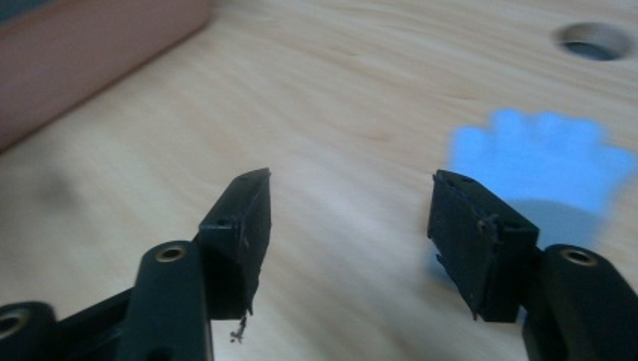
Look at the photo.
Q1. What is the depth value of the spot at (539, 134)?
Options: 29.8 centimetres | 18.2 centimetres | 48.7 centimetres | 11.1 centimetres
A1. 18.2 centimetres

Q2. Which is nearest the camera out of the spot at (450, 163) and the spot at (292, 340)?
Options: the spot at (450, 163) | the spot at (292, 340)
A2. the spot at (292, 340)

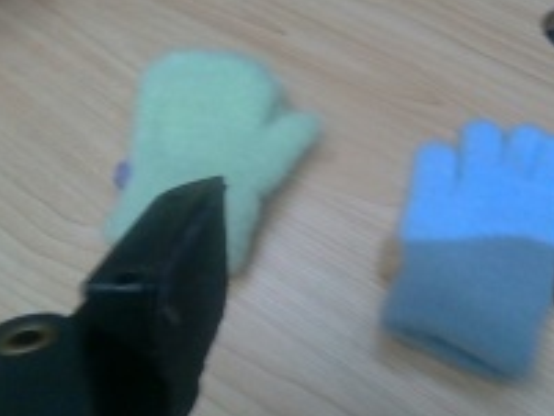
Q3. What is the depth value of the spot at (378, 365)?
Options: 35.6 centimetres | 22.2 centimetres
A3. 22.2 centimetres

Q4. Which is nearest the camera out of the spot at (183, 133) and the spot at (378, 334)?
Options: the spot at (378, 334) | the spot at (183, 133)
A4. the spot at (378, 334)

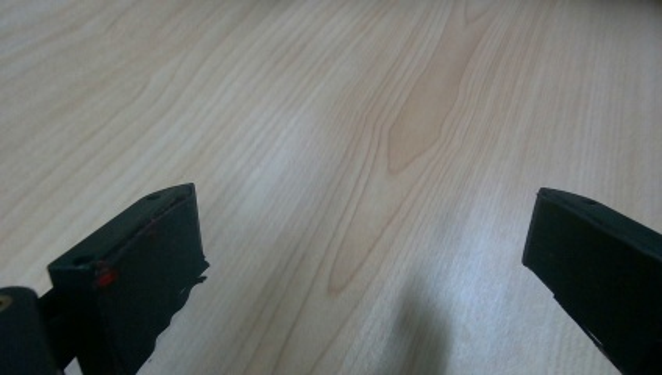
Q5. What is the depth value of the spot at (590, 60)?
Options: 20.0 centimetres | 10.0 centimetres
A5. 20.0 centimetres

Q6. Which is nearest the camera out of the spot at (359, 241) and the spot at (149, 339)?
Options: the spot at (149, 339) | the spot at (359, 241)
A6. the spot at (149, 339)

